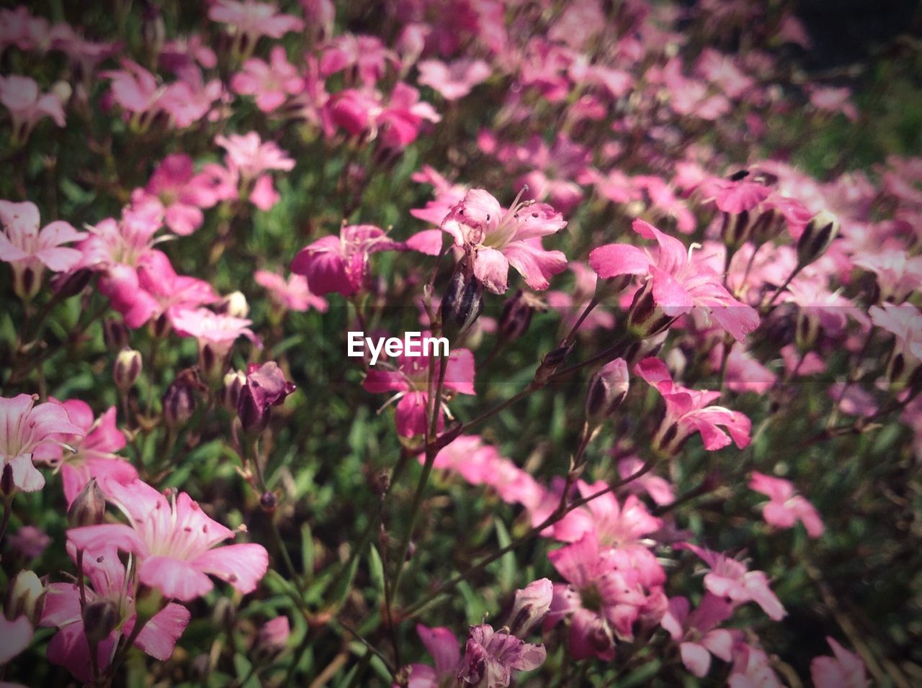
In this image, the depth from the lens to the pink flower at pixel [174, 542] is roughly 0.086 metres.
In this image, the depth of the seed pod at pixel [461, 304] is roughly 0.092 metres.
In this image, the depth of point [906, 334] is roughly 0.107 metres.
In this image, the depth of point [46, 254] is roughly 0.108 metres.
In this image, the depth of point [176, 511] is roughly 0.087 metres.
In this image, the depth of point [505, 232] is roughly 0.098 metres.
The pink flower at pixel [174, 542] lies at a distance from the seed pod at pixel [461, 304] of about 0.036 metres.
